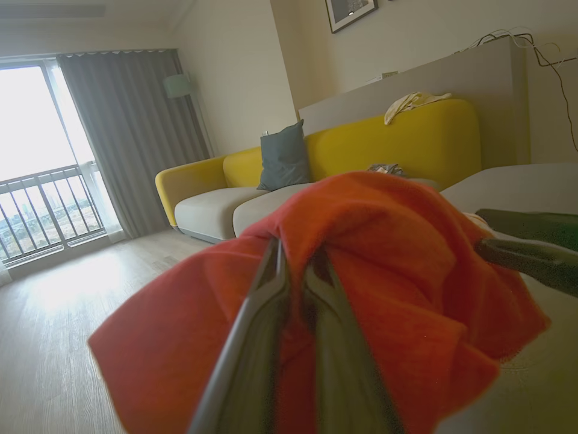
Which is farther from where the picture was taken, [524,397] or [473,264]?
[524,397]

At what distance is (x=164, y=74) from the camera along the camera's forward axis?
325.6 cm

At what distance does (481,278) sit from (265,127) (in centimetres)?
266.1

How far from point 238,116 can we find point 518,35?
2.280m

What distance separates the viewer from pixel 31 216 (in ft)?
9.135

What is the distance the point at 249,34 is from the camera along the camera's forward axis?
2.351 meters

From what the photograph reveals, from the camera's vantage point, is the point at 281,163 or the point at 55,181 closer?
the point at 281,163

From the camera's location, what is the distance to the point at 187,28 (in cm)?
302.1

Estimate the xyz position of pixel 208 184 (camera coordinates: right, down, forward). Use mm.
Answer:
(-759, -306, 2833)

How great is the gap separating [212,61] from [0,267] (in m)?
2.675

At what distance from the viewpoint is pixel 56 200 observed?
289.4 cm

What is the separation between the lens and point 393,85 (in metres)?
1.563

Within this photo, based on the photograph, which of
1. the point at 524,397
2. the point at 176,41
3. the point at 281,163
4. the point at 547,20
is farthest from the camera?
the point at 176,41

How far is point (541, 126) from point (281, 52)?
1725 millimetres

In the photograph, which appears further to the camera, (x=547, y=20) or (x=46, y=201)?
(x=46, y=201)

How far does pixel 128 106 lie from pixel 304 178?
7.667ft

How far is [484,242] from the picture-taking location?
0.132 m

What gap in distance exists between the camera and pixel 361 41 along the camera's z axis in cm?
193.1

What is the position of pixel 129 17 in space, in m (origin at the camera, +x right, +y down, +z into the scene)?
(-1.561, -1.949, 2.842)

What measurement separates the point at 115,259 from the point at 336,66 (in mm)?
2396

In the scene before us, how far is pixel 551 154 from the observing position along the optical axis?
1.284 meters

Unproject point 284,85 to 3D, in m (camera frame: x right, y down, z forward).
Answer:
(-0.036, -1.021, 2.261)

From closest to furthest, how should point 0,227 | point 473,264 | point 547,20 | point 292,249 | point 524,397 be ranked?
point 292,249 → point 473,264 → point 524,397 → point 547,20 → point 0,227
